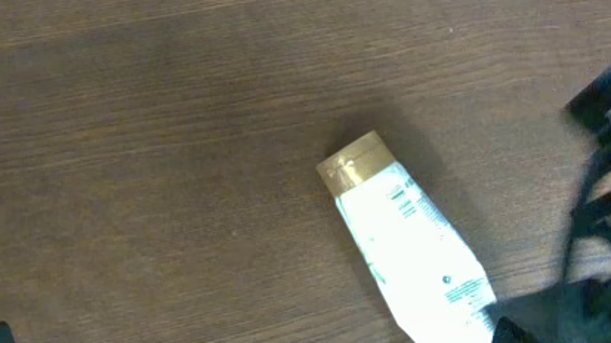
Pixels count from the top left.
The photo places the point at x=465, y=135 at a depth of 378 mm.
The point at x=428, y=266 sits 315 mm from the camera.
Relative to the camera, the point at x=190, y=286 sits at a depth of 332 mm.
